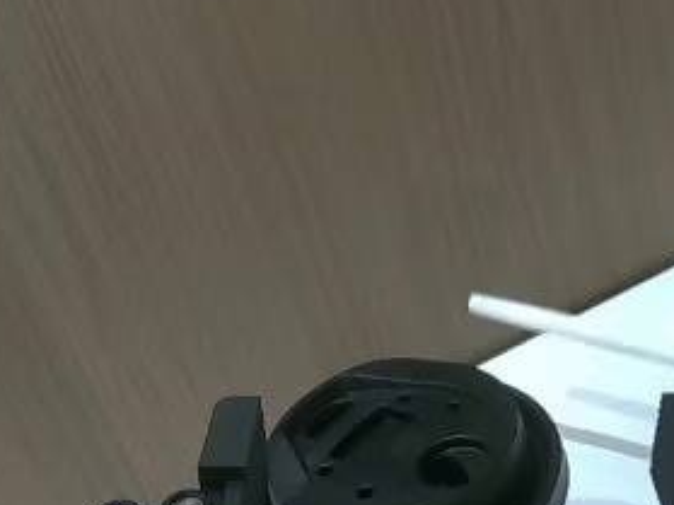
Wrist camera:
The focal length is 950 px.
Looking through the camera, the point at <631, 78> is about 0.462 metres away.
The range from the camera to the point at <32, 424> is 0.410 metres.
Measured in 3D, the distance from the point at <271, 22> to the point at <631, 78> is 0.187 metres.
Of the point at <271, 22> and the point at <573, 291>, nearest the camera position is the point at <271, 22>.
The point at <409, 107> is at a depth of 0.425 metres.
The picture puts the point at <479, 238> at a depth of 0.460 metres.
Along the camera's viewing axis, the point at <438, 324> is 0.466 metres out.
